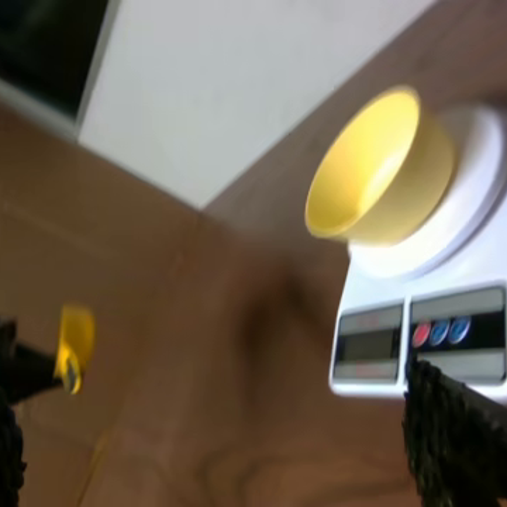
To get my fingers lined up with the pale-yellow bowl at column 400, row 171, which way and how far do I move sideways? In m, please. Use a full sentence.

The arm's lateral step to align the jaws with the pale-yellow bowl at column 400, row 171 is 0.13 m right.

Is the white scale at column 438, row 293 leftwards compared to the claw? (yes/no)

No.

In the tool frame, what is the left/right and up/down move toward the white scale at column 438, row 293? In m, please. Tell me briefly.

Go 0.16 m right and 0.07 m down.

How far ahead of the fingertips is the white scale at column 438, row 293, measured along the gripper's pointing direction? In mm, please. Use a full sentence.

The remaining forward travel before the fingers are even with the white scale at column 438, row 293 is 182 mm.

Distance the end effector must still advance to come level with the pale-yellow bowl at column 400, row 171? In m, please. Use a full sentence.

Along the gripper's pointing direction, the pale-yellow bowl at column 400, row 171 lies ahead of the fingertips by 0.21 m.

